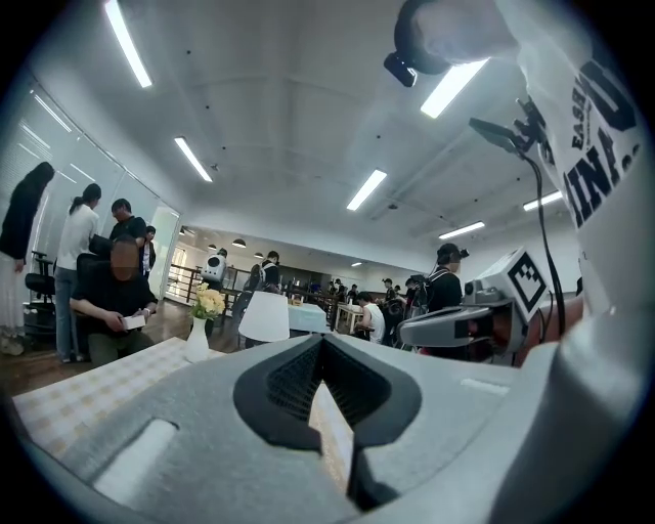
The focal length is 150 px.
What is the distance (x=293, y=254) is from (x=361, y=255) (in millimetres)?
2402

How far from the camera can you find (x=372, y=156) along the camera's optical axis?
8.425ft

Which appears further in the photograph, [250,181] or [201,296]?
[250,181]

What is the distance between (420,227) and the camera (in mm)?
4467

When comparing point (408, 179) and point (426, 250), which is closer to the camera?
point (408, 179)

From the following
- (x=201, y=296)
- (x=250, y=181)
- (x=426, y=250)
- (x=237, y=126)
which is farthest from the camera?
(x=426, y=250)

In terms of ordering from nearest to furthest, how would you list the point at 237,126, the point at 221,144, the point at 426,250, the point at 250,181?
the point at 237,126 < the point at 221,144 < the point at 250,181 < the point at 426,250

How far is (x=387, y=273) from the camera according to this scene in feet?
18.810

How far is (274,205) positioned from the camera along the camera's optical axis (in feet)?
13.094

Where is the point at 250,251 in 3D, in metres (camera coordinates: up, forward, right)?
(0.329, 5.395, -2.752)

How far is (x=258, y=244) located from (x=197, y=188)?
273.9 cm

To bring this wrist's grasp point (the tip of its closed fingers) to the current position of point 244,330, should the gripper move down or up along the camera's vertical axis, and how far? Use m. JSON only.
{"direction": "down", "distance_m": 0.214}

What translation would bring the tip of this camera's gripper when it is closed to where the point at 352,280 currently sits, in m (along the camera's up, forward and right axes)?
(-0.706, 5.457, 0.999)

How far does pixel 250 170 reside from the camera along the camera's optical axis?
3.366 metres

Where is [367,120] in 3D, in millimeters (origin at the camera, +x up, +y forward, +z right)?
(2187, 1888, 671)

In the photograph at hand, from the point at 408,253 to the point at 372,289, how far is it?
73.82 inches

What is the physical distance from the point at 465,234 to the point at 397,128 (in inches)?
160.22

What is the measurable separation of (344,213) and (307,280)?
2.548m

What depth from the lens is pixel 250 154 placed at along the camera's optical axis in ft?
9.438

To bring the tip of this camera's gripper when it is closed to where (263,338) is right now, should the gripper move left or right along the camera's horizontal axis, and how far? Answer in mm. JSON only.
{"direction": "left", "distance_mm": 235}

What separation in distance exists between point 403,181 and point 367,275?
3.569 metres

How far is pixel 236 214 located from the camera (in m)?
3.750

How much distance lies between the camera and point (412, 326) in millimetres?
145

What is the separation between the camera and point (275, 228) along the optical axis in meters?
3.903

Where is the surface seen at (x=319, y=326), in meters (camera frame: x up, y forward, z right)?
(-1.167, 2.576, -0.089)

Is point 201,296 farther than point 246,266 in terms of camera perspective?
No

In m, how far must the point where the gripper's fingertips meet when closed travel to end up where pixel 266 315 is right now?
0.534
